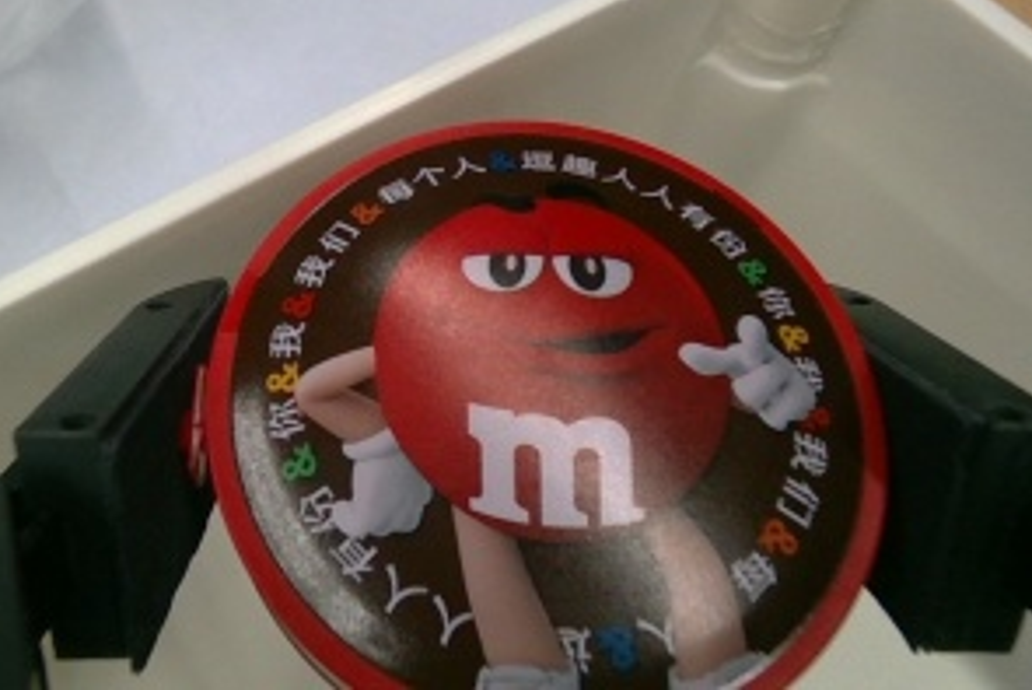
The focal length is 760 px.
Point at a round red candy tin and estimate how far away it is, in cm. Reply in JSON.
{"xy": [547, 436], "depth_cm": 5.8}
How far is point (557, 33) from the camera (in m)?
0.115
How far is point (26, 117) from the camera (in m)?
0.206
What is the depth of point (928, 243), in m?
0.139
